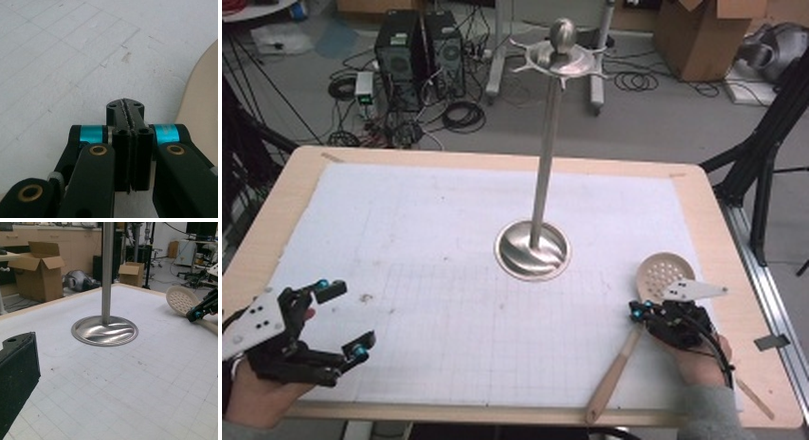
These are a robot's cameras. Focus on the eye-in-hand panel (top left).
| depth at the spot at pixel (132, 58) | 5.6 in. |
| range offset the spot at pixel (88, 40) behind the spot at pixel (211, 52) | 2.3 in. |
| 3D dist the spot at pixel (134, 77) to the spot at pixel (44, 136) | 2.6 in. |
| Euclidean the spot at pixel (27, 21)–the spot at pixel (88, 40) | 2.3 in. |
